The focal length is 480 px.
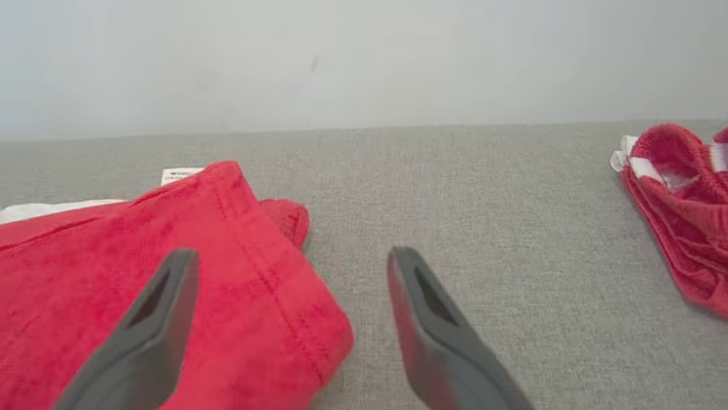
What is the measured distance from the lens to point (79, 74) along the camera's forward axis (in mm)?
511

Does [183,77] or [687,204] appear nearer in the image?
[687,204]

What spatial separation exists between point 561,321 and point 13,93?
0.619 m

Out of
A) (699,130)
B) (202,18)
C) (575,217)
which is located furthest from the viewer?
(202,18)

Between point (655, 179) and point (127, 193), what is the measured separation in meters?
0.303

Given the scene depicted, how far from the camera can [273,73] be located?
1.672ft

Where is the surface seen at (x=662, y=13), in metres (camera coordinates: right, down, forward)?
(0.276, -0.179, 0.470)

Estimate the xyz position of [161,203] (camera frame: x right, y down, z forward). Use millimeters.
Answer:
(-86, -1, 193)

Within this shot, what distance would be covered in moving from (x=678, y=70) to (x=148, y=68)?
549 mm

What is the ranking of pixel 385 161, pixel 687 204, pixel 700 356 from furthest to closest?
pixel 385 161
pixel 687 204
pixel 700 356

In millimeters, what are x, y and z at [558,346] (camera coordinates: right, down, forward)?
(79, 58, 203)

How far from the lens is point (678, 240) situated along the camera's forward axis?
24.4 centimetres

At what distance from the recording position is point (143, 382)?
0.072 m

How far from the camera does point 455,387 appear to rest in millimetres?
77

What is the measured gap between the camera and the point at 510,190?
0.293 meters

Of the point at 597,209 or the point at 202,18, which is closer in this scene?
the point at 597,209

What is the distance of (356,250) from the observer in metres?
0.246

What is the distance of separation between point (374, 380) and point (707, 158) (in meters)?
0.207

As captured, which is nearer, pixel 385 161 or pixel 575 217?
pixel 575 217

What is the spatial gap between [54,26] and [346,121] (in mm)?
336

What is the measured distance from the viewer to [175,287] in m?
0.087

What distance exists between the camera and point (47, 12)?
470 mm

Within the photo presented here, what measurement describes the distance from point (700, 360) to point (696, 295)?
3.2 centimetres
